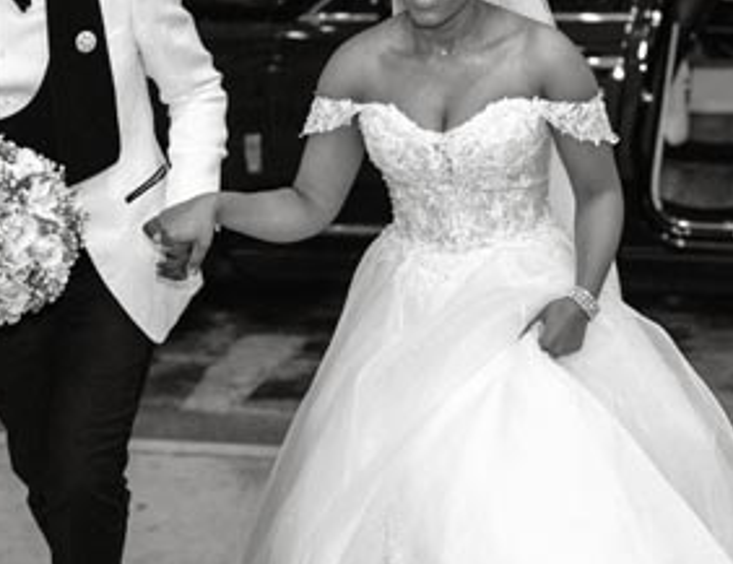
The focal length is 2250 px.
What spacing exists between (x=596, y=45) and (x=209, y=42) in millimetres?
1248

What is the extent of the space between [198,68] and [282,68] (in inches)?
110

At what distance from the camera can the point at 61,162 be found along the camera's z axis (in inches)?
170

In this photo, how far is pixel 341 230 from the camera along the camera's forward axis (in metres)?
7.34

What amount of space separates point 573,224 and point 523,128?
1.34 feet

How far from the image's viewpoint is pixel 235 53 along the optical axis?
7220 mm

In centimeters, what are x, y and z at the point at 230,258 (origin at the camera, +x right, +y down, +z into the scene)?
(-45, -8, 742)

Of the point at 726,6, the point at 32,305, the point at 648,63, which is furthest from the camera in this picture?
the point at 726,6

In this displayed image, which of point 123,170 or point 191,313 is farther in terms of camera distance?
point 191,313

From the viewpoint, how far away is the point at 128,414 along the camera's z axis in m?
4.35

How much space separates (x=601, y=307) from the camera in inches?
178

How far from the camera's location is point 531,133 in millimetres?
4379

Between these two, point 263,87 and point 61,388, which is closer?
point 61,388

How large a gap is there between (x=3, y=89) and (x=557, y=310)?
1139mm

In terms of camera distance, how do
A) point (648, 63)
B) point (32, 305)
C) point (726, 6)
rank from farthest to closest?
1. point (726, 6)
2. point (648, 63)
3. point (32, 305)

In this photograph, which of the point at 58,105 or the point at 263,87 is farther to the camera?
the point at 263,87

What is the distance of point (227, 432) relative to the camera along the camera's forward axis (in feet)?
22.7

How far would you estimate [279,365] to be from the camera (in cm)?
740

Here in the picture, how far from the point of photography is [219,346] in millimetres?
7592

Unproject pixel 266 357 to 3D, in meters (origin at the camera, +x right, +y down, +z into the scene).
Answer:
(-0.33, 0.25, 7.47)

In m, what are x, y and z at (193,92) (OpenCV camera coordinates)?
(-0.34, -0.37, 4.42)

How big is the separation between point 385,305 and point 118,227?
567 mm

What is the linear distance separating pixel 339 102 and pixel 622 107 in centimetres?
247
